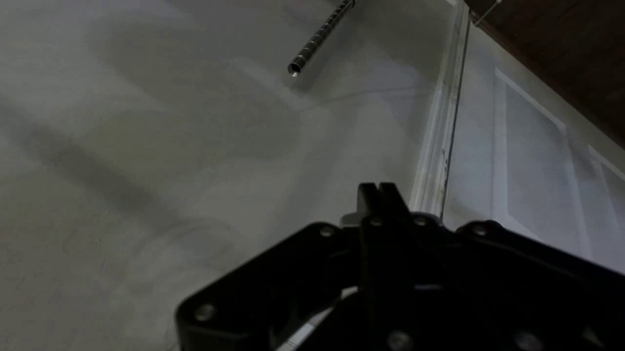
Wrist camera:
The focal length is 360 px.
* **viewer distance to the spot at 139,60:** 46.5 centimetres
* **d_depth(the spot at 606,54, the spot at 192,210):** 85.9 centimetres
* **the spot at 464,137 farther than the spot at 81,23 by:** 32.3 centimetres
